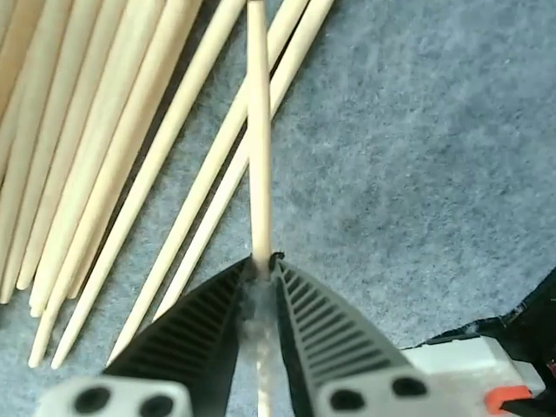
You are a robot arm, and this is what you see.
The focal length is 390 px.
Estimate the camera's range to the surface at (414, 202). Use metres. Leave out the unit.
0.151
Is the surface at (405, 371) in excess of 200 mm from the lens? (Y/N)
N
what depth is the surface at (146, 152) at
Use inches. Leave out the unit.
5.3
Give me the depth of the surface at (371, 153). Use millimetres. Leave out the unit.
138
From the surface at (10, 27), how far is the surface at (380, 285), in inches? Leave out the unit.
6.3
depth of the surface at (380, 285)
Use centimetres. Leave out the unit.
17.5
